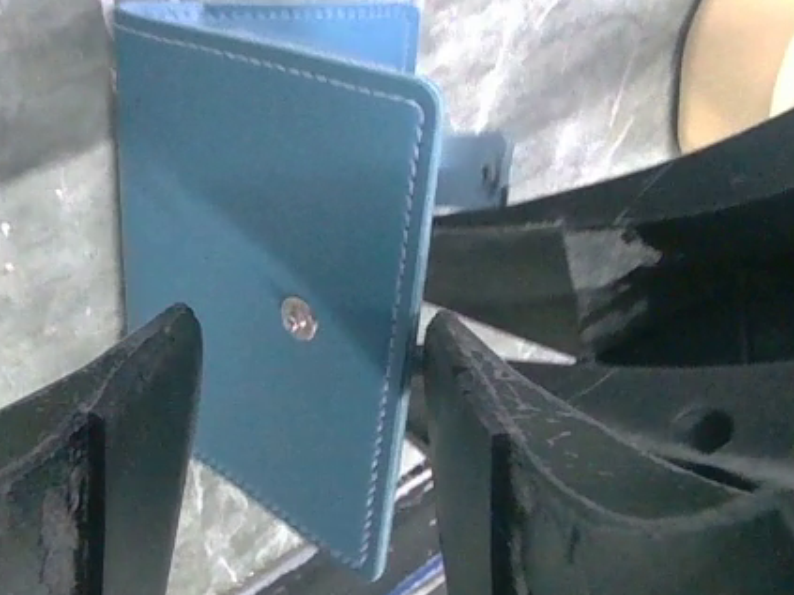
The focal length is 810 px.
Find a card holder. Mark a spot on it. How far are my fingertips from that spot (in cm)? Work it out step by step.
Where the fingertips would meet: pixel (310, 318), depth ≈ 14.9 cm
Card holder: pixel (288, 171), depth ≈ 15.0 cm
Ahead = object depth - fingertip depth = 15.0 - 14.9 = 0.1 cm
Right of the fingertips ≈ -0.4 cm
Down from the fingertips ≈ -2.7 cm
Straight-line distance = sqrt(ahead^2 + right^2 + down^2) = sqrt(0.1^2 + (-0.4)^2 + (-2.7)^2) = 2.7 cm
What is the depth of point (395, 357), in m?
0.14
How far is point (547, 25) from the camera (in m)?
0.26
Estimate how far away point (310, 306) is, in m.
0.15
